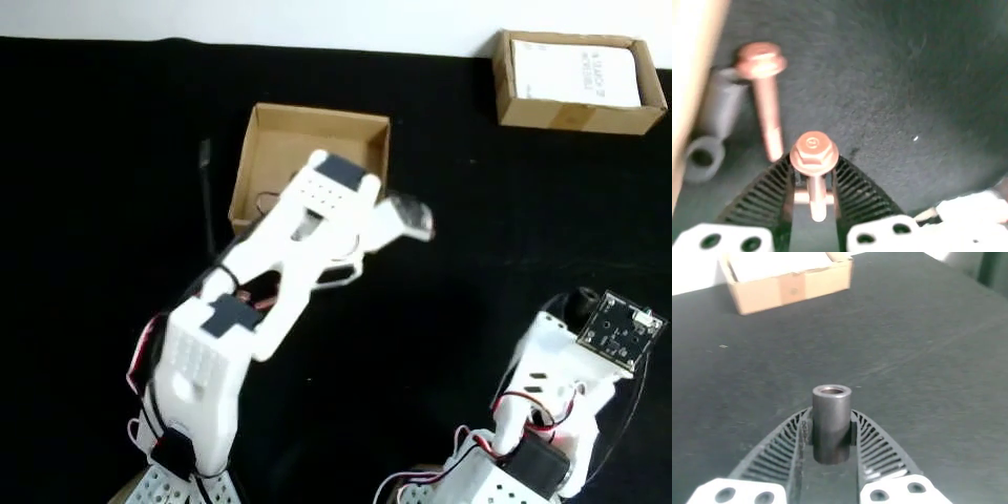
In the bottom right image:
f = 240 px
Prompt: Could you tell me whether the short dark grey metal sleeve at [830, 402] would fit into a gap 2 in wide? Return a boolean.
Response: true

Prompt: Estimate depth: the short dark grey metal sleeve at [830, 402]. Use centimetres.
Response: approx. 11.4 cm

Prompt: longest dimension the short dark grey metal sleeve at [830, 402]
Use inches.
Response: approx. 1.6 in

